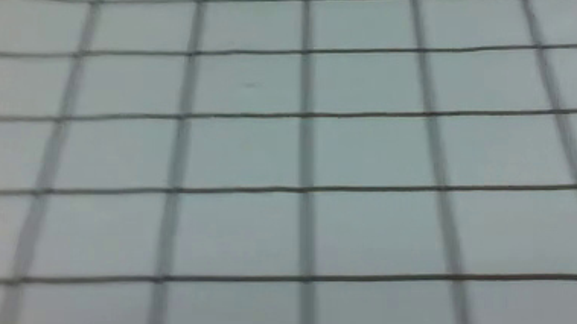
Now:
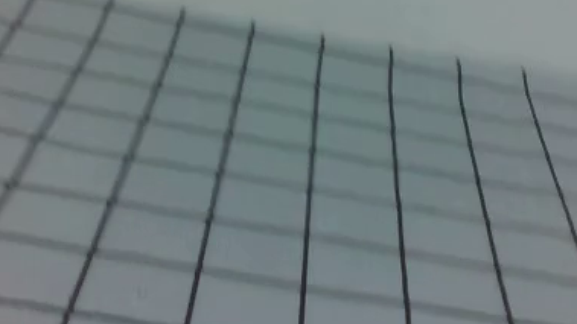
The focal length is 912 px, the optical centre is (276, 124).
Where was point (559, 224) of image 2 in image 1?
out of view
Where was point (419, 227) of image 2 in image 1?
out of view
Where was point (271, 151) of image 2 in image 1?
out of view
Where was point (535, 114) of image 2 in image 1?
out of view
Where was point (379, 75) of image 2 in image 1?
out of view
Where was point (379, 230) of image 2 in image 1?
out of view
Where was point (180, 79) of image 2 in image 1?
out of view
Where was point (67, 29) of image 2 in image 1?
out of view
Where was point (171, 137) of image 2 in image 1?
out of view
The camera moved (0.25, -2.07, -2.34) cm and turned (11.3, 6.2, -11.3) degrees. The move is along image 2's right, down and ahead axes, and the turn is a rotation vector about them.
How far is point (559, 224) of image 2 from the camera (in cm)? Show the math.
In image 1: out of view, so can't triangulate
Depth by eye ≈ 44.4 cm
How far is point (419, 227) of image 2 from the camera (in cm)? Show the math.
In image 1: out of view, so can't triangulate
Depth by eye ≈ 42.0 cm
